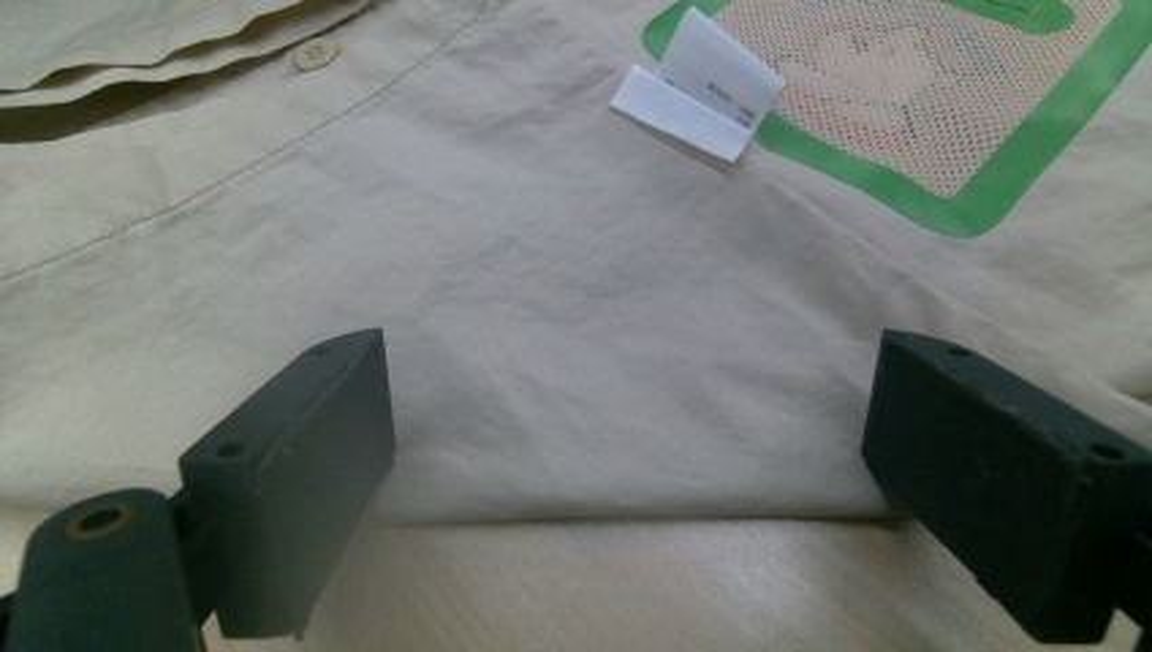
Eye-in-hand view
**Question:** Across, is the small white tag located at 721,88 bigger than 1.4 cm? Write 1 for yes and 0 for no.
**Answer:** 1

